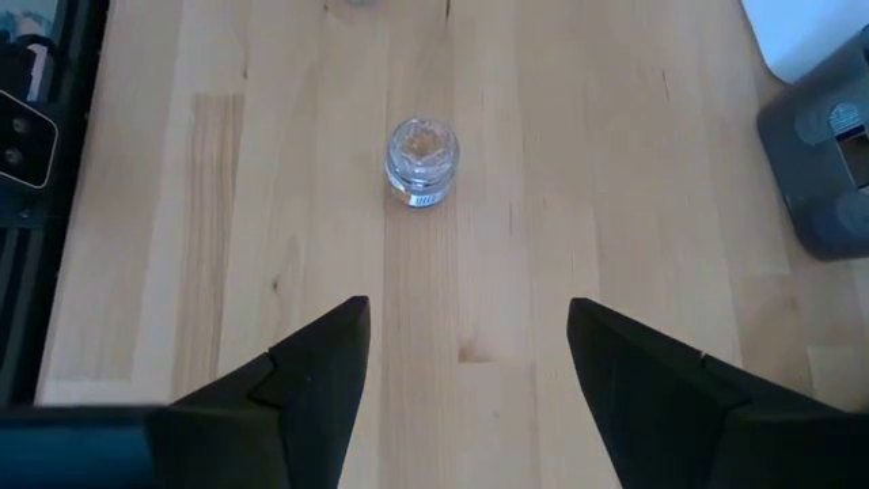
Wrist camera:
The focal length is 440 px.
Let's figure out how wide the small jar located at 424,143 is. 3.7 cm
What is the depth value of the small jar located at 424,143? 23.7 cm
